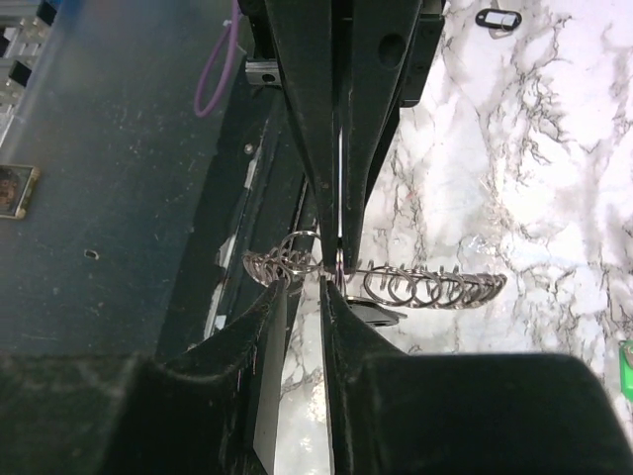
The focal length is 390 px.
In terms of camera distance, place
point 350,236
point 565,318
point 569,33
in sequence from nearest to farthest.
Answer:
point 350,236 → point 565,318 → point 569,33

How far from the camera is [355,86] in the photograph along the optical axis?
0.391ft

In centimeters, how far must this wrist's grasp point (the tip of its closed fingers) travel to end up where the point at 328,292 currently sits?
1.8

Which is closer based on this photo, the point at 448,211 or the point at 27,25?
the point at 448,211

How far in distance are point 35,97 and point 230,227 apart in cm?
43.5

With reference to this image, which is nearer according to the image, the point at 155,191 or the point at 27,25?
the point at 155,191

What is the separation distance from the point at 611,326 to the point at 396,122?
0.964 feet

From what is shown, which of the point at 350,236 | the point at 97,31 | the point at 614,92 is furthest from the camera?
the point at 97,31

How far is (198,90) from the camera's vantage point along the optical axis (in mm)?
517

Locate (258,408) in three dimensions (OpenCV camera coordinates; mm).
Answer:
(-15, 41, 93)

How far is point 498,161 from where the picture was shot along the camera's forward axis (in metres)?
0.389

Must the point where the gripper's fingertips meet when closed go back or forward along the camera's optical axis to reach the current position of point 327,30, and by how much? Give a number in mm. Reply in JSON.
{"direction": "back", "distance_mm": 38}

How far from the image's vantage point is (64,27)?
2.076ft

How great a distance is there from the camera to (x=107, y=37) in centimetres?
59.7

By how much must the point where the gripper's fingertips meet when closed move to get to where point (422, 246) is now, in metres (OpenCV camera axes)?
(0.109, -0.012, 0.239)

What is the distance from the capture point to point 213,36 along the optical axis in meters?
0.535

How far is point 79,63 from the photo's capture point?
599 mm

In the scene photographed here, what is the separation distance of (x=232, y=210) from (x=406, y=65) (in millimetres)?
342

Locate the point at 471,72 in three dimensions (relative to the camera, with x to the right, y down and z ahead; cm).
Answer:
(16.7, -18.3, 42.2)

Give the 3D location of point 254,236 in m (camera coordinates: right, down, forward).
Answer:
(-0.073, -0.004, 0.440)

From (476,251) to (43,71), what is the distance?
704mm

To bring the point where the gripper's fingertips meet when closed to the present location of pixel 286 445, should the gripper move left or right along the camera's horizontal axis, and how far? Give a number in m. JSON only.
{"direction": "left", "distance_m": 0.026}

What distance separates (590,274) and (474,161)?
0.488 feet

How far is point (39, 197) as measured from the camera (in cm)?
54.5

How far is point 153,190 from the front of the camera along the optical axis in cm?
49.4

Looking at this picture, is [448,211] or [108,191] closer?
[448,211]

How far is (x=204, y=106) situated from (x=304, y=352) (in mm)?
339
